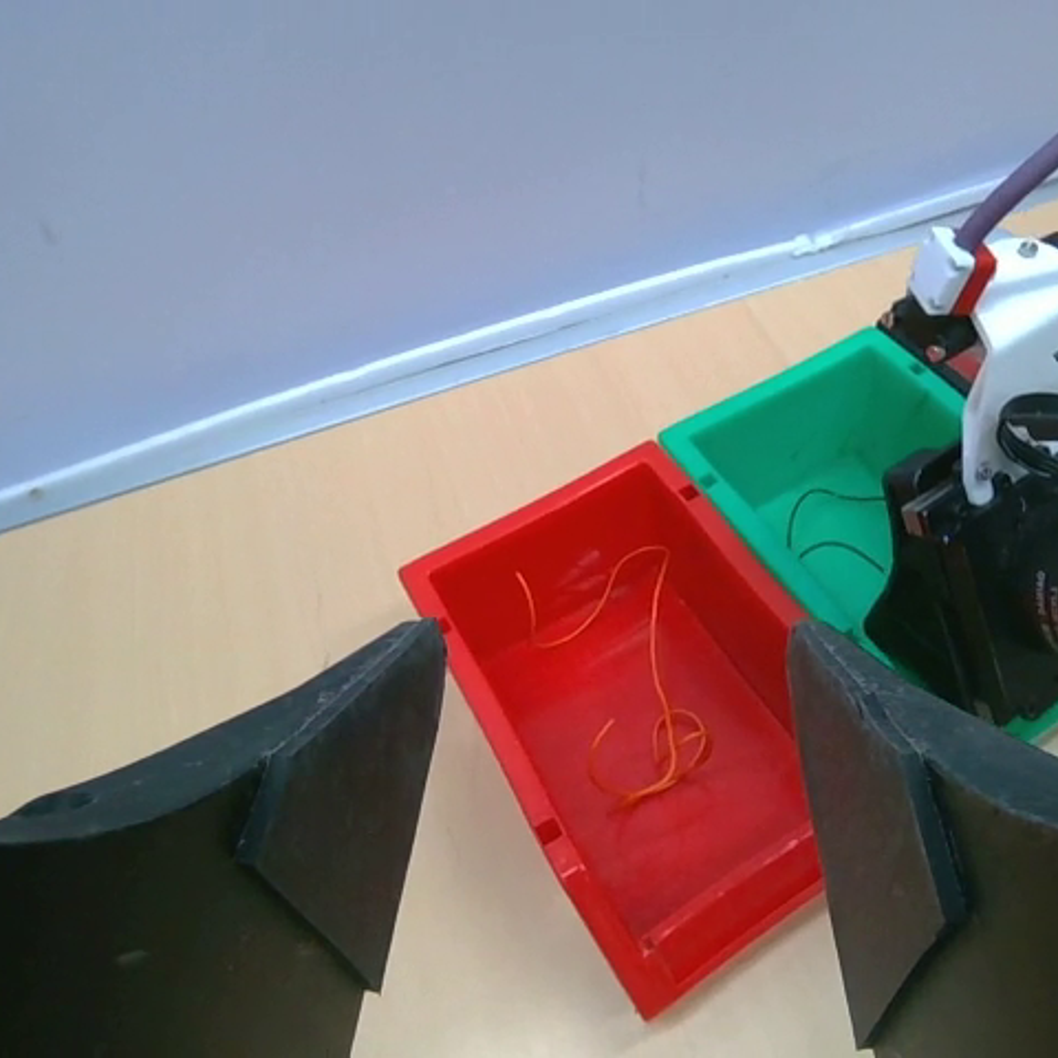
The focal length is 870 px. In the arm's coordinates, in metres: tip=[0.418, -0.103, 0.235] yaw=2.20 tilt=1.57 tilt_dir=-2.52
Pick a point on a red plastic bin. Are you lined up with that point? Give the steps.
Red plastic bin: pixel (677, 880)
Going straight down, the gripper lands at: (680, 925)
Error right in the image ≈ -0.003 m
Error up in the image ≈ 0.026 m
Image right, in the arm's axes = (cos(yaw), sin(yaw)) = (cos(2.20), sin(2.20)) = (-0.589, 0.808)
Image up, in the arm's axes = (-sin(yaw), cos(yaw)) = (-0.808, -0.589)
Move = error right · image right + error up · image up = -0.003 · (-0.589, 0.808) + 0.026 · (-0.808, -0.589) = (-0.019, -0.018) m
New position = tip + move = (0.418, -0.103) + (-0.019, -0.018) = (0.399, -0.121) m
Length of the move = √((-0.019)² + (-0.018)²) = 0.026 m
Lined up (within 0.02 m)? 0.026 ≥ 0.02, so no
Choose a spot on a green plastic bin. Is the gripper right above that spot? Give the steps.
Green plastic bin: pixel (790, 457)
Going straight down, the gripper lands at: (680, 925)
Error right in the image ≈ 0.060 m
Error up in the image ≈ 0.211 m
Image right, in the arm's axes = (cos(yaw), sin(yaw)) = (cos(2.20), sin(2.20)) = (-0.589, 0.808)
Image up, in the arm's axes = (-sin(yaw), cos(yaw)) = (-0.808, -0.589)
Move = error right · image right + error up · image up = 0.060 · (-0.589, 0.808) + 0.211 · (-0.808, -0.589) = (-0.206, -0.076) m
New position = tip + move = (0.418, -0.103) + (-0.206, -0.076) = (0.212, -0.179) m
Length of the move = √((-0.206)² + (-0.076)²) = 0.220 m
Lined up (within 0.02 m)? 0.220 ≥ 0.02, so no
